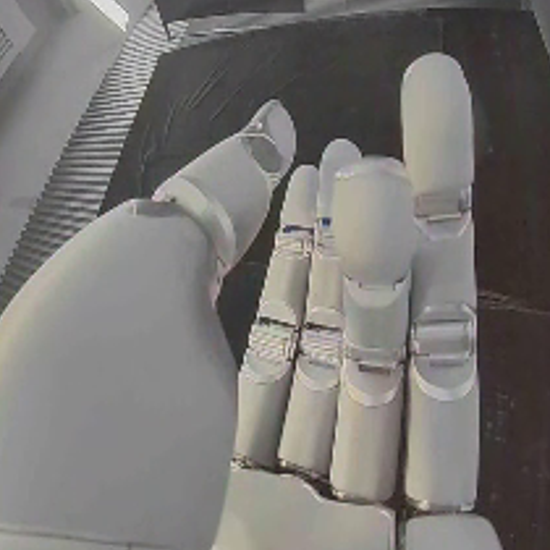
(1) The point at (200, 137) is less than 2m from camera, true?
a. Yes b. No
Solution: a
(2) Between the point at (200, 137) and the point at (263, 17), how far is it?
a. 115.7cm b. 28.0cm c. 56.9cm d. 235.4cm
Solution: c
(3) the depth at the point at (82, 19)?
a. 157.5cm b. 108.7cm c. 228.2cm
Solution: a
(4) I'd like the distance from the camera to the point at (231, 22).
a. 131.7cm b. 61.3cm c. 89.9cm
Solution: a
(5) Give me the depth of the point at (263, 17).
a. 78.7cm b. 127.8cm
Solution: b
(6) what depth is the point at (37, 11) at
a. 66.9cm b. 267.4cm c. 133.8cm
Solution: c
